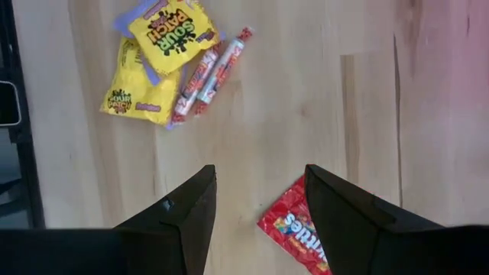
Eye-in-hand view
The distance from the fingertips to the red packet at x=294, y=224 is 5.4 inches.
The gripper is lined up with the yellow packets at x=161, y=34 once it moves 3.2 inches to the left and 2.4 inches up.
Projected onto the approach axis, the distance from the fingertips to the yellow packets at x=161, y=34 comes to 5.2 inches.
